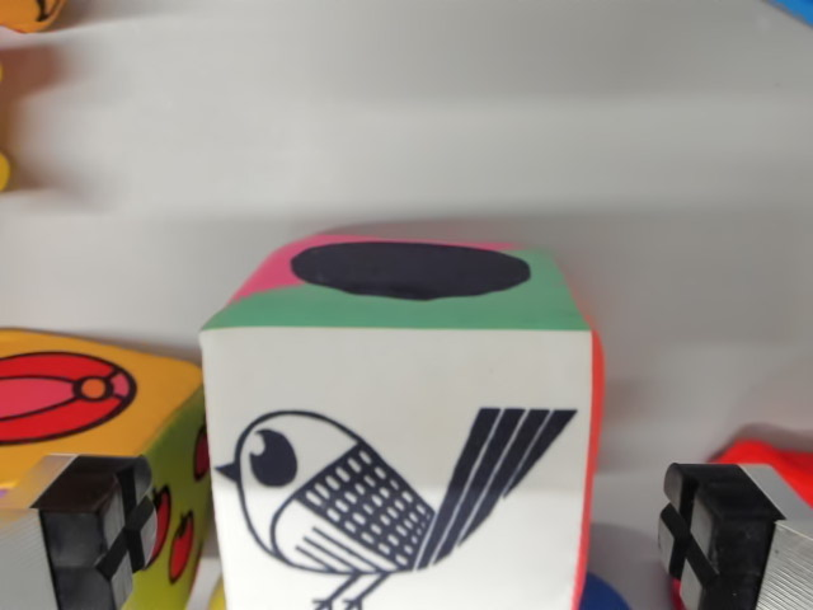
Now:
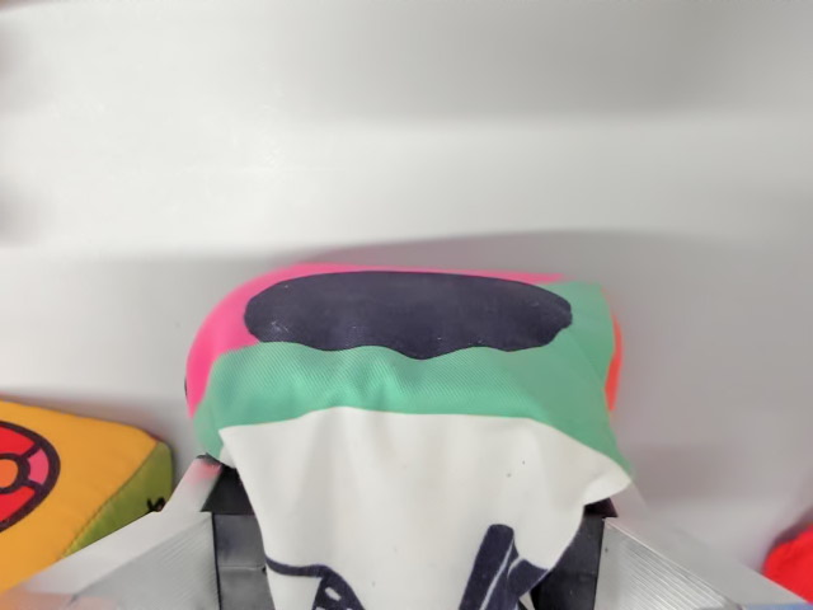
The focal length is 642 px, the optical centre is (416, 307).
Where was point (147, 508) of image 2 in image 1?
[204, 421]
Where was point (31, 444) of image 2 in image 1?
[110, 370]
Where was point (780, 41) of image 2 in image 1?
[704, 52]
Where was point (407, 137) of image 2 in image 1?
[410, 128]
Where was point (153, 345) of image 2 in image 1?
[205, 294]
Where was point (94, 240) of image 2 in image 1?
[160, 209]
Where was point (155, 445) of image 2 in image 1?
hidden
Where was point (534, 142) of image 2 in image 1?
[511, 132]
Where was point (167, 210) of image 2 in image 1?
[219, 185]
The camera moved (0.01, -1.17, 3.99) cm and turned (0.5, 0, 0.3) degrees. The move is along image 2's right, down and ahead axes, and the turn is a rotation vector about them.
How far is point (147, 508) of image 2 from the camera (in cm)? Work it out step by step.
Match in image 1: (204, 421)
Lens distortion: small
Without the rotation = (204, 421) rotated by (-0.5, 0, -0.3) degrees = (204, 428)
Shift in y = 428 - 508 = -80 px
Pixels from centre = 428 - 307 = 121 px
Depth = (focal length × move down - pixels from centre × move ahead) / shift = (642 × (-1.17) - 121 × 3.99) / (-80) = (-751.14 - 482.79) / (-80) = -1233.93 / (-80) = 15.4 cm
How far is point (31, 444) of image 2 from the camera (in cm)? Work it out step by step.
Match in image 1: (110, 370)
Lens distortion: small
Without the rotation = (110, 370) rotated by (-0.5, 0, -0.3) degrees = (110, 377)
Shift in x = 110 - 31 = 79 px
Pixels from centre = 110 - 416 = -306 px
Depth = (focal length × move right - pixels from centre × move ahead) / shift = (642 × 0.01 - (-306) × 3.99) / 79 = (6.42 - (-1220.94)) / 79 = 1227.36 / 79 = 15.5 cm
